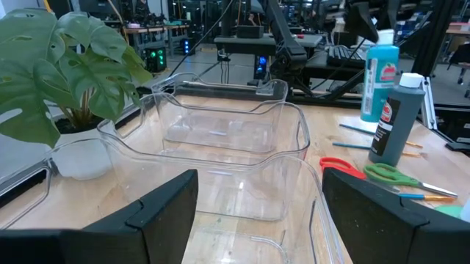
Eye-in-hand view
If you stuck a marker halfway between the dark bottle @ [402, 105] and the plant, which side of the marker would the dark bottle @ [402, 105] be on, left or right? right
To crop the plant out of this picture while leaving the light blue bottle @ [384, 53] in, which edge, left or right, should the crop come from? left
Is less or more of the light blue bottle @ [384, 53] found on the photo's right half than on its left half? more
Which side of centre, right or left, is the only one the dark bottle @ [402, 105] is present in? right
